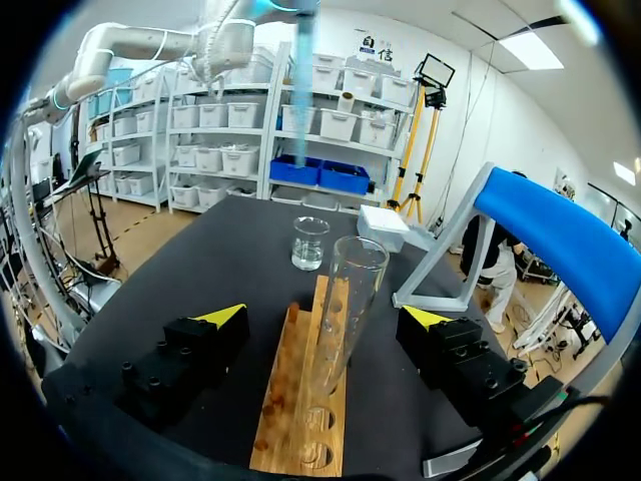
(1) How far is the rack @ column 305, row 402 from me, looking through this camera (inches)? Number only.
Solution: 4
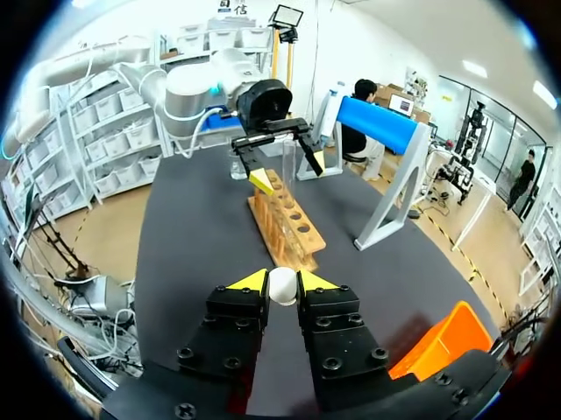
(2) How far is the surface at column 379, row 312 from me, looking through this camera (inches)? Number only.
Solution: 10
